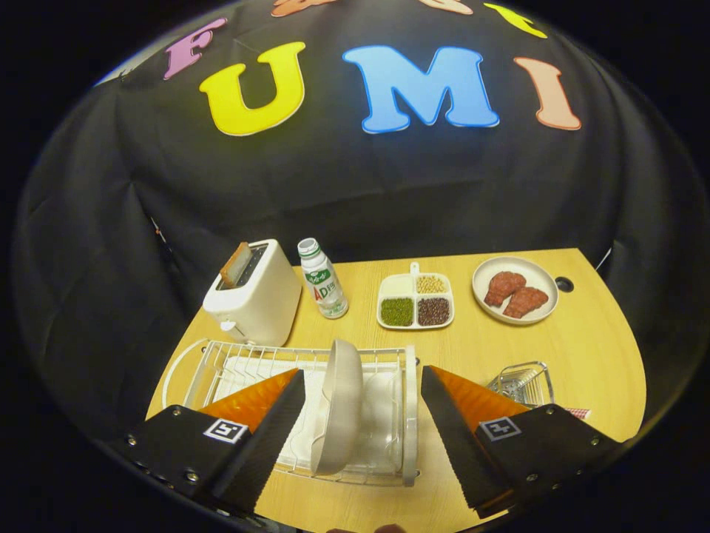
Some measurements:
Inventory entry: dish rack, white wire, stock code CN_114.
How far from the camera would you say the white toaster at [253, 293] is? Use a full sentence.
From where the picture was taken, the white toaster at [253, 293] is about 39.1 cm away.

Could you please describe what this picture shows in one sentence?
A wide-angle view shows a two-jawed gripper over a light wooden table with kitchen items on it, in front of a black cloth backdrop decorated with colourful letters.

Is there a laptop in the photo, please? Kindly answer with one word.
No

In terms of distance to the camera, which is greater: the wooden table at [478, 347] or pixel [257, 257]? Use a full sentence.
Of the wooden table at [478, 347] and pixel [257, 257], the one farther from the camera is pixel [257, 257].

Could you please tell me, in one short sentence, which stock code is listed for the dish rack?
The stock code listed for the dish rack is CN_114.

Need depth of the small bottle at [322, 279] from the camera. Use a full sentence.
The small bottle at [322, 279] appears at a camera distance of 43.8 cm.

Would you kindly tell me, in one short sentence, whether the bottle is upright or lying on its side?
The bottle is standing upright.

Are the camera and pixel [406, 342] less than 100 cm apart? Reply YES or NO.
YES

